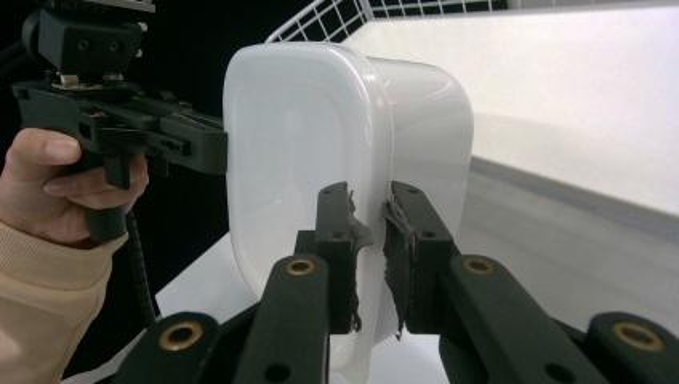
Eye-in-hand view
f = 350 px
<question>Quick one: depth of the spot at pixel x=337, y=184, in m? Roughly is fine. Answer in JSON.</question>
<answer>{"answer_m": 0.11}</answer>
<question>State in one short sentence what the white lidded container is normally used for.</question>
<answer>It is normally used for storing food or other small items.</answer>
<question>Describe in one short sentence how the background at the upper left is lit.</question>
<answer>It is almost completely black, with no detail visible.</answer>
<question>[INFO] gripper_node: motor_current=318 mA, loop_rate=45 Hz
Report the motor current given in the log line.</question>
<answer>318 mA</answer>
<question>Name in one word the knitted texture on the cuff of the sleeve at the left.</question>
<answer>Ribbed</answer>
